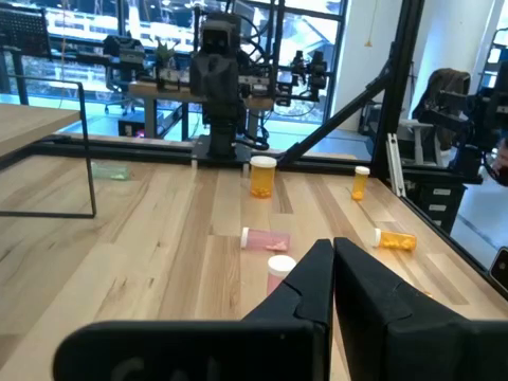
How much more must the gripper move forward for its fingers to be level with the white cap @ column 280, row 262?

0.184 metres

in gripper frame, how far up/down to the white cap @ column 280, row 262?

down 0.116 metres

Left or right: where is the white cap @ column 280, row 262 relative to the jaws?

left

